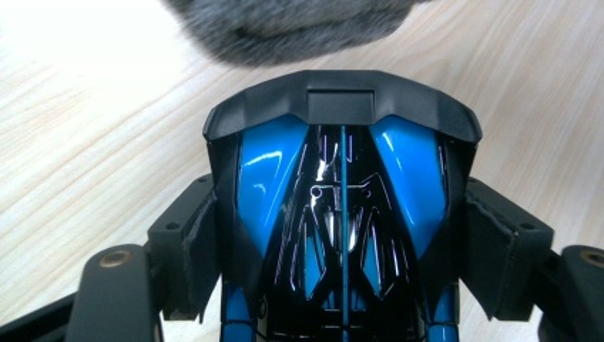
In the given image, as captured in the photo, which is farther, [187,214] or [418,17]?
[418,17]

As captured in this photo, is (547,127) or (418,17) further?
(418,17)

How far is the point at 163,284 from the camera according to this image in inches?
2.37

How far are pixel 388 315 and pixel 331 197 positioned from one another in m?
0.031

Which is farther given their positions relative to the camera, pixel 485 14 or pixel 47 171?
pixel 485 14

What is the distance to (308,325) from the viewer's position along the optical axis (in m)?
0.073

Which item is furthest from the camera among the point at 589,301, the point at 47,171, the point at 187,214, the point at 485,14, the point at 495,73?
the point at 485,14

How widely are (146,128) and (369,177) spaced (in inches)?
6.61

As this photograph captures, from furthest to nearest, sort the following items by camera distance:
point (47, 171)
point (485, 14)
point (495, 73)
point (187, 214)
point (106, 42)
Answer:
point (485, 14)
point (495, 73)
point (106, 42)
point (47, 171)
point (187, 214)

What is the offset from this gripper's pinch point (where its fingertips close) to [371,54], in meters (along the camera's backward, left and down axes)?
(-0.126, -0.044, -0.098)

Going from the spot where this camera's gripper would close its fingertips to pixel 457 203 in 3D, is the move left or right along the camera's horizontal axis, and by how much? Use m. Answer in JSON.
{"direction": "right", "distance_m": 0.028}

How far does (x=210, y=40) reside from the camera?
0.753 ft

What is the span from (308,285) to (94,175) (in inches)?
6.42

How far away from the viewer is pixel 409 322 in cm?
7.3

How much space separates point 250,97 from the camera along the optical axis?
0.243ft

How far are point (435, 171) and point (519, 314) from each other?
0.111 ft

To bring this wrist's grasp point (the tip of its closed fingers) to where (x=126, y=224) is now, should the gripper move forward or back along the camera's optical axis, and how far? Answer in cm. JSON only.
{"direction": "forward", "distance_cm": 5.5}

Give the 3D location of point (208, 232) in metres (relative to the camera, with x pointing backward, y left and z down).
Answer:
(-0.071, 0.022, 0.014)

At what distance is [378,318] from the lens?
0.240ft

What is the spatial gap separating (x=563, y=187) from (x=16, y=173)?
339 millimetres

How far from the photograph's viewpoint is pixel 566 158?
0.215m

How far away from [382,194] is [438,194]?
0.013 meters

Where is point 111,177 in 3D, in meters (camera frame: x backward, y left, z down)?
(-0.179, 0.111, 0.004)

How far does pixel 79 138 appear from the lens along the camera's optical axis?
0.614ft

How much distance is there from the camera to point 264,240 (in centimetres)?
7.4

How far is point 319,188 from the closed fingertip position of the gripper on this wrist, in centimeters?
3.8

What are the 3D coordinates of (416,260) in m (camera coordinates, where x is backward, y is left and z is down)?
(-0.073, -0.027, 0.021)
